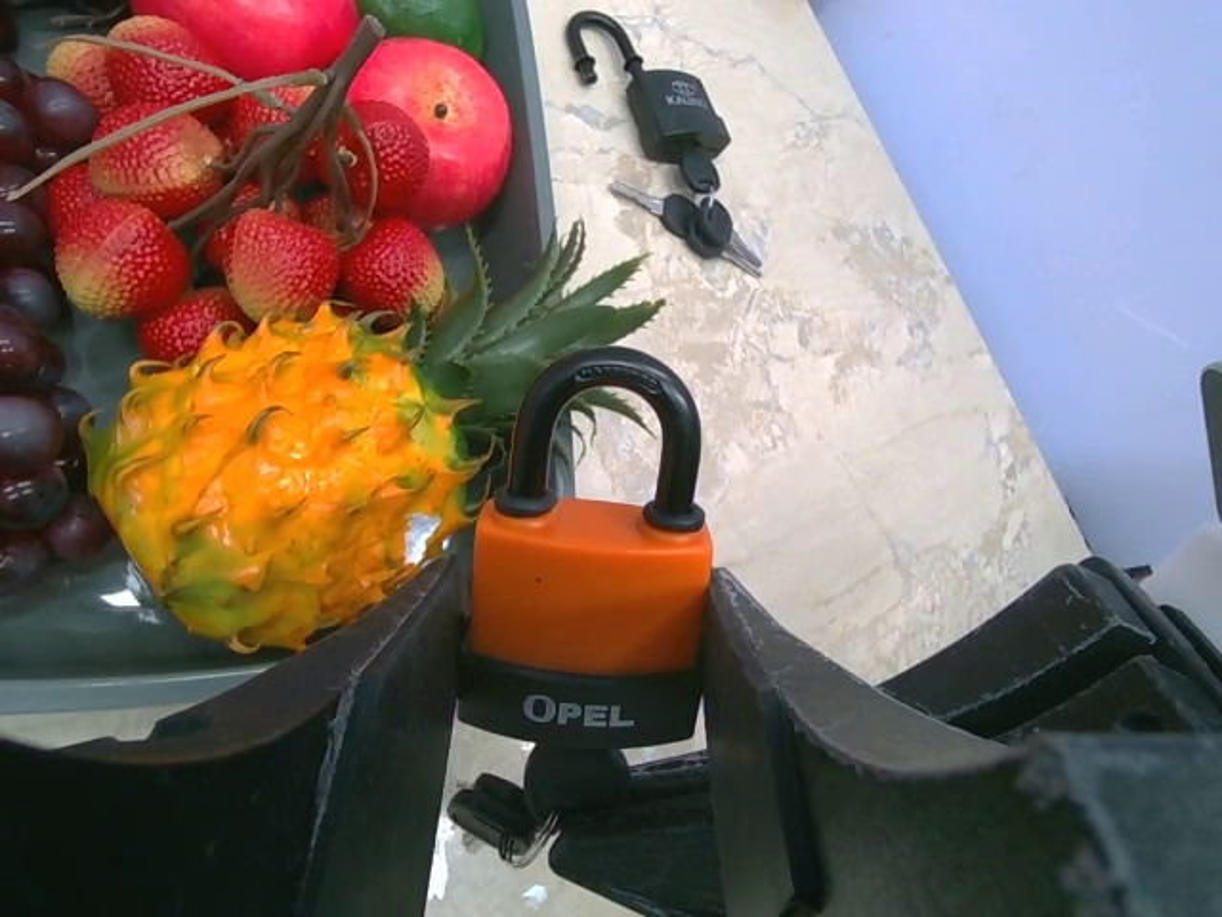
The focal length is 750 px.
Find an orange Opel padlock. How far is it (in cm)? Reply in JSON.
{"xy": [592, 587], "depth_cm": 12.7}
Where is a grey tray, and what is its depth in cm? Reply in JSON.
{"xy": [90, 640], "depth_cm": 24.4}
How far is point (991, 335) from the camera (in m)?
0.644
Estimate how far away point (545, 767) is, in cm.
14.8
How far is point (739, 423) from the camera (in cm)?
43.4
